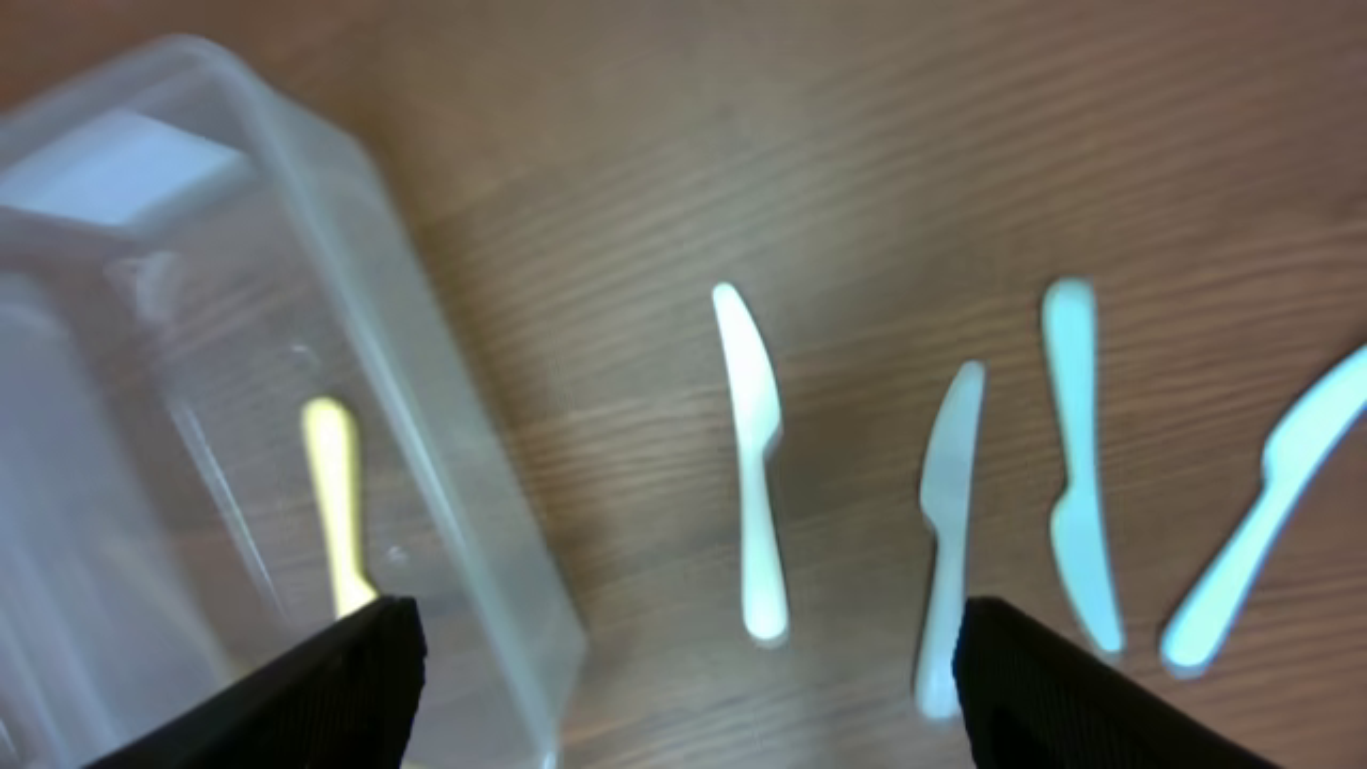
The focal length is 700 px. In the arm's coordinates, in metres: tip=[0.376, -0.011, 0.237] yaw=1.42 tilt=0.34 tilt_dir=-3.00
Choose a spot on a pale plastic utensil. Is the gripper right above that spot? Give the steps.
Pale plastic utensil: at (757, 415)
Spot straight below the gripper: (731, 400)
Offset right in the image ≈ 0.012 m
Offset up in the image ≈ -0.007 m
Image right, in the arm's axes = (cos(yaw), sin(yaw)) = (cos(1.42), sin(1.42)) = (0.150, 0.989)
Image up, in the arm's axes = (-sin(yaw), cos(yaw)) = (-0.989, 0.150)
Move = offset right * image right + offset up * image up = 0.012 * (0.150, 0.989) + (-0.007) * (-0.989, 0.150) = (0.009, 0.011) m
Goal = tip + move = (0.376, -0.011) + (0.009, 0.011) = (0.385, 0.000) m
Length of the move = sqrt(0.009^2 + 0.011^2) = 0.014 m
Lined up (within 0.02 m)? 0.014 < 0.02, so yes
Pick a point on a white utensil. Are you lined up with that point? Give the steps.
White utensil: at (947, 473)
Spot straight below the gripper: (731, 400)
Offset right in the image ≈ 0.102 m
Offset up in the image ≈ -0.033 m
Image right, in the arm's axes = (cos(yaw), sin(yaw)) = (cos(1.42), sin(1.42)) = (0.150, 0.989)
Image up, in the arm's axes = (-sin(yaw), cos(yaw)) = (-0.989, 0.150)
Move = offset right * image right + offset up * image up = 0.102 * (0.150, 0.989) + (-0.033) * (-0.989, 0.150) = (0.048, 0.096) m
Goal = tip + move = (0.376, -0.011) + (0.048, 0.096) = (0.424, 0.085) m
Length of the move = sqrt(0.048^2 + 0.096^2) = 0.107 m
Lined up (within 0.02 m)? 0.107 >= 0.02, so no
